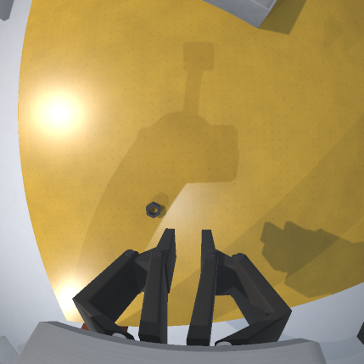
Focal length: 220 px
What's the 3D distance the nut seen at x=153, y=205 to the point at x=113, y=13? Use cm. 25.4 centimeters
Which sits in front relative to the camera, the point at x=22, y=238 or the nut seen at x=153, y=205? The nut seen at x=153, y=205
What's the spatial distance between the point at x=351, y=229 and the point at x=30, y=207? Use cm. 48.3 centimeters
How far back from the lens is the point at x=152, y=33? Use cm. 22.6 centimeters
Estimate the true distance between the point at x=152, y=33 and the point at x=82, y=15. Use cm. 10.8 centimeters
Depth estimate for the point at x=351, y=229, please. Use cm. 27.2 centimeters
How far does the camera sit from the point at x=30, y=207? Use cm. 26.2 centimeters
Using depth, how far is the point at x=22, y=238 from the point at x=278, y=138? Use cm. 120.5 centimeters
